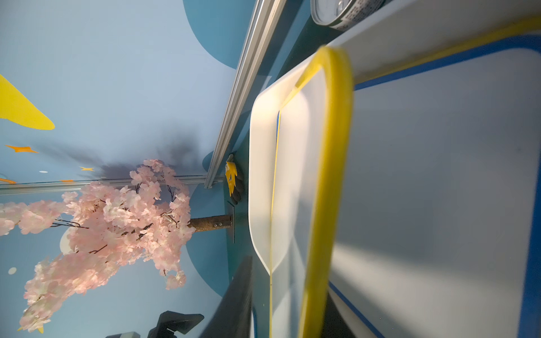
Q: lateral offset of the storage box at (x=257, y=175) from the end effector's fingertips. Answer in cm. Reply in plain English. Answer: Centering the tool tip on the storage box at (x=257, y=175) calls for a sideways translation of 2.7 centimeters to the left.
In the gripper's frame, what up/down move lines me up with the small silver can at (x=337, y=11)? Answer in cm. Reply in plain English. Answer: The up/down move of the end effector in its own frame that lines it up with the small silver can at (x=337, y=11) is 12.0 centimeters up.
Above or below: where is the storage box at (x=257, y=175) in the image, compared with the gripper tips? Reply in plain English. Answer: The storage box at (x=257, y=175) appears above the gripper tips in the image.
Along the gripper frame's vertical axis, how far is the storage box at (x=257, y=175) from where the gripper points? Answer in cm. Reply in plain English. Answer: The up/down move of the end effector in its own frame that lines it up with the storage box at (x=257, y=175) is 9.0 centimeters down.
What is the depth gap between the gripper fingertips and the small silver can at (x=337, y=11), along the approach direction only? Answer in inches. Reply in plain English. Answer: The forward distance from the fingertips along the tool axis to the small silver can at (x=337, y=11) is 5.0 inches.
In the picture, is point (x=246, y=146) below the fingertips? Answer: No.
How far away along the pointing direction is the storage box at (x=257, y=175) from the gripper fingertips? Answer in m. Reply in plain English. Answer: The fingertips would draw even with the storage box at (x=257, y=175) after a forward move of 0.239 meters.
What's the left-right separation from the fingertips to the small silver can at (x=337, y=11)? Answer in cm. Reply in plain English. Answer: To be in line with the small silver can at (x=337, y=11), the fingertips should slide 5.3 centimeters to the right.
